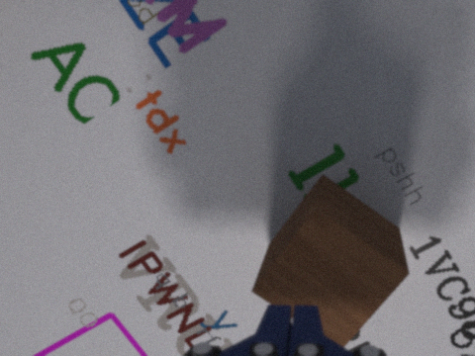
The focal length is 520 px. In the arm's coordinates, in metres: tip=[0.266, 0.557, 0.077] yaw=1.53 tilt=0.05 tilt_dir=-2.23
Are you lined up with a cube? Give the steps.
Cube: pixel (333, 260)
Going straight down, the gripper lands at: (300, 293)
Gap right in the image ~ 0.011 m
Gap up in the image ~ 0.012 m
Image right, in the arm's axes = (cos(yaw), sin(yaw)) = (cos(1.53), sin(1.53)) = (0.041, 0.999)
Image up, in the arm's axes = (-sin(yaw), cos(yaw)) = (-0.999, 0.041)
Move = gap right * image right + gap up * image up = 0.011 * (0.041, 0.999) + 0.012 * (-0.999, 0.041) = (-0.012, 0.011) m
New position = tip + move = (0.266, 0.557) + (-0.012, 0.011) = (0.254, 0.568) m
Distance to move = sqrt((-0.012)**2 + 0.011**2) = 0.016 m
Lined up (within 0.02 m)? 0.016 < 0.02, so yes
